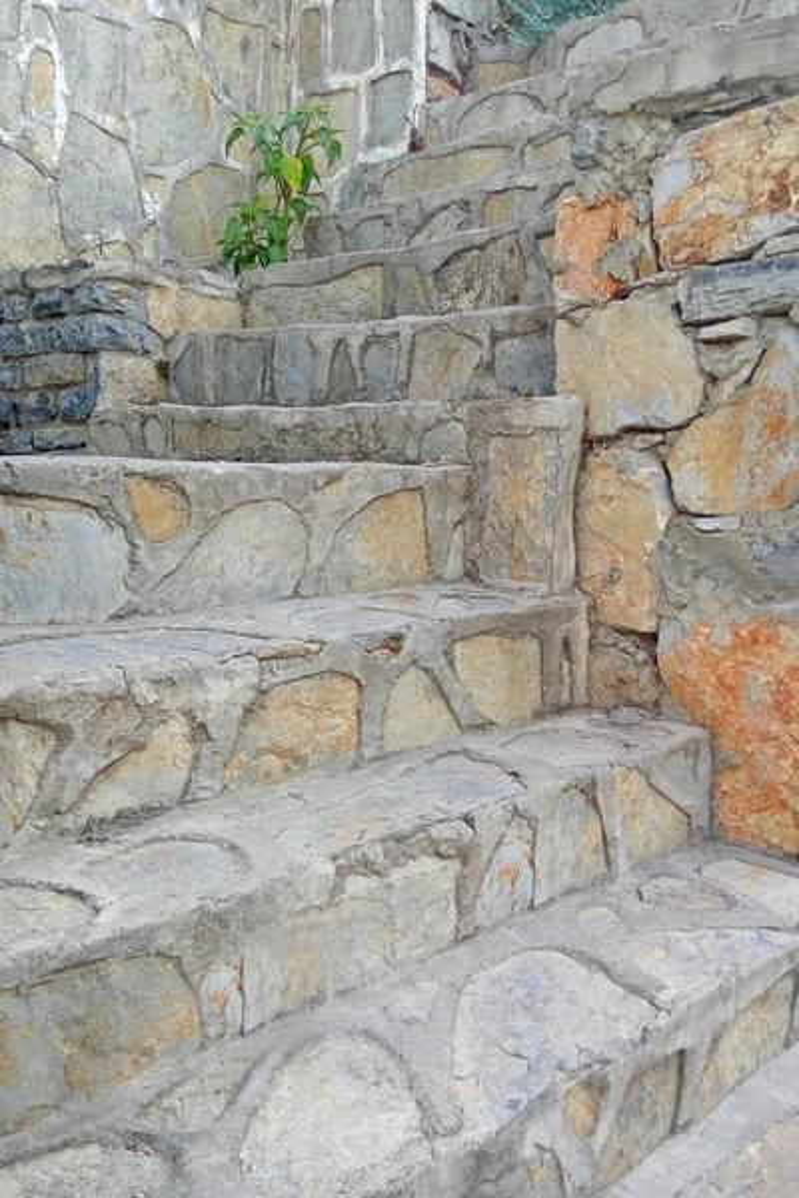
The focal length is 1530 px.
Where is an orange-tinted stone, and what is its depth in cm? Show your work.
Pixel: (594, 244)
Edges: (584, 298), (604, 196)
Size in pixels = √((604 - 584)² + (298 - 196)²) = 104 px
Physical size ≈ 20.9 cm
Distance from the camera = focal length · physical size / size in pixels = 1530 · 20.9 / 104 = 307.5 cm
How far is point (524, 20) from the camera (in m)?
5.539
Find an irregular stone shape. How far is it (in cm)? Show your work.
Pixel: (532, 1031)
Edges: (454, 1085), (610, 981)
Size in pixels = √((610 - 454)² + (1085 - 981)²) = 187 px
Physical size ≈ 28.6 cm
Distance from the camera = focal length · physical size / size in pixels = 1530 · 28.6 / 187 = 234.0 cm
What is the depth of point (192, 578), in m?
2.848
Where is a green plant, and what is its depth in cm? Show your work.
Pixel: (278, 182)
Edges: (240, 272), (308, 104)
Size in pixels = √((308 - 240)² + (272 - 104)²) = 181 px
Physical size ≈ 58.0 cm
Distance from the camera = focal length · physical size / size in pixels = 1530 · 58.0 / 181 = 490.3 cm
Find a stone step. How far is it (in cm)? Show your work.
Pixel: (370, 362)
Edges: (170, 374), (554, 350)
Size in pixels = √((554 - 170)² + (374 - 350)²) = 385 px
Physical size ≈ 92.1 cm
Distance from the camera = focal length · physical size / size in pixels = 1530 · 92.1 / 385 = 366.0 cm
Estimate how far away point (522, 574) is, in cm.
314.1
